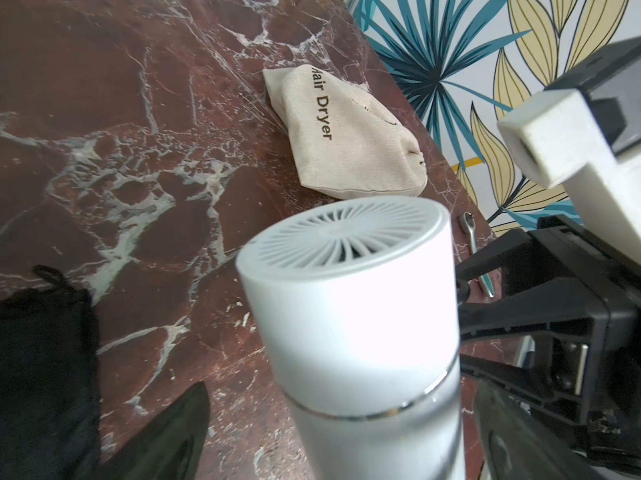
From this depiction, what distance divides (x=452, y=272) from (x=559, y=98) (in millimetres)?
80

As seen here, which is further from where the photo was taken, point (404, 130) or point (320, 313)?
point (404, 130)

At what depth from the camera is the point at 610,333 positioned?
9.7 centimetres

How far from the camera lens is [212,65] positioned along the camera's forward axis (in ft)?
1.12

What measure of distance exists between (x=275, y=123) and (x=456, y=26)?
1.390ft

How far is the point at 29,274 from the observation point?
20.5 cm

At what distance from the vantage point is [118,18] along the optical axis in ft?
1.00

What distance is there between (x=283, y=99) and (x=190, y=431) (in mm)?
290

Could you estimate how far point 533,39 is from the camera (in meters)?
0.43

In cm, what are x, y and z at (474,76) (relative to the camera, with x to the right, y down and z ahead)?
(30.5, -30.4, 50.8)

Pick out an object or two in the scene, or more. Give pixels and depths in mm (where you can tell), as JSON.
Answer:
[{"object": "black drawstring bag", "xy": [20, 373]}, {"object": "barrel", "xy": [353, 311], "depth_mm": 61}]

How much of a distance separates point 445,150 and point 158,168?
57.8cm

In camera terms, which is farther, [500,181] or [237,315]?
[500,181]

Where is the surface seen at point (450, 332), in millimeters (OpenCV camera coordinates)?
(37, 25, 74)

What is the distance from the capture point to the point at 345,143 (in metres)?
0.31

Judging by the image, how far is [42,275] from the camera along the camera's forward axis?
0.21 meters

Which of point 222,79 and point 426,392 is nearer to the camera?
point 426,392

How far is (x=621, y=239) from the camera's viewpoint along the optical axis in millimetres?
106
